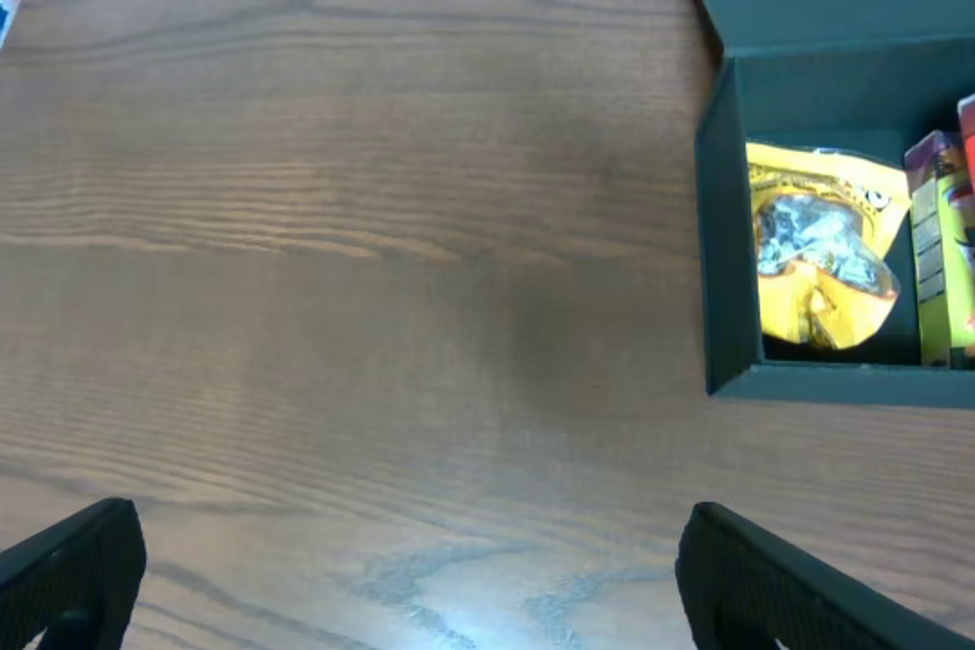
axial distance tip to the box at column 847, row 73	28.7 cm
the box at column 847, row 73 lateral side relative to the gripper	Right
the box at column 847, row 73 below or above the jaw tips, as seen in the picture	Above
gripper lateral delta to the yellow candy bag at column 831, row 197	Right 23.8 cm
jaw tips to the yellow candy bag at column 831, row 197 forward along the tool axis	25.3 cm
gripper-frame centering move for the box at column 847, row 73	Right 25.0 cm, then up 5.6 cm
